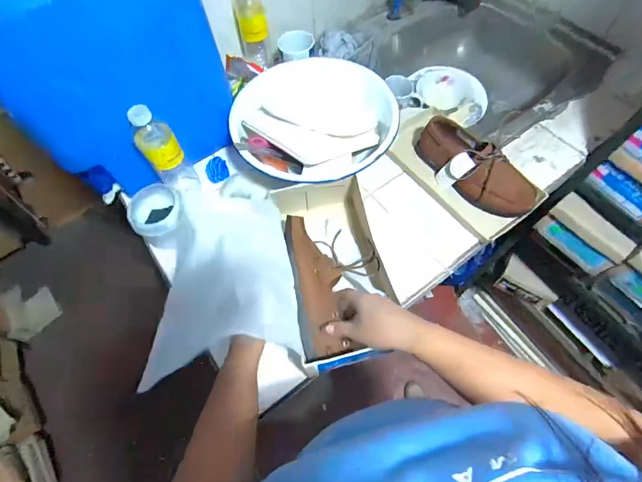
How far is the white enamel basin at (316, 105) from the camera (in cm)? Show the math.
Endpoints: (228, 120), (399, 120)
Actual span ~ 34.4 cm
Span in the image = 399 - 228 = 171 px
Focal length ~ 350 px
Distance = focal length * actual span / span in the image = 350 * 34.4 / 171 = 70.4 cm
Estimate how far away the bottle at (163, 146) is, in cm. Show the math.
Endpoints: (131, 106), (194, 188)
Actual span ~ 18.1 cm
Span in the image = sqrt((194 - 131)**2 + (188 - 106)**2) = 103 px
Distance = focal length * actual span / span in the image = 350 * 18.1 / 103 = 61.5 cm
